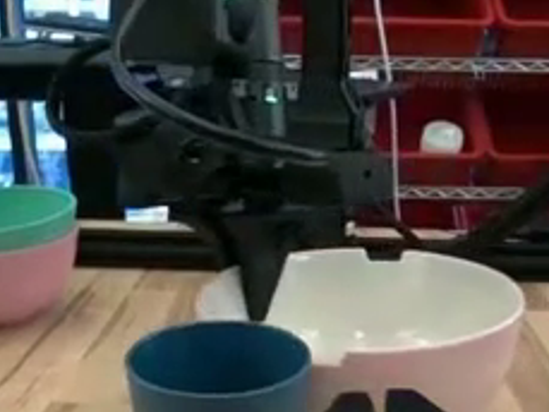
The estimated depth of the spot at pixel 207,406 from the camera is 11.5 inches.
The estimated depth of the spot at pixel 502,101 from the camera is 88.3 inches.
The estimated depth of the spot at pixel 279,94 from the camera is 18.5 inches.
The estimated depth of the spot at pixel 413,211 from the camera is 85.7 inches.
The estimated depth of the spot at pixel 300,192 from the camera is 16.6 inches.
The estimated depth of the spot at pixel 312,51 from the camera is 27.0 inches.
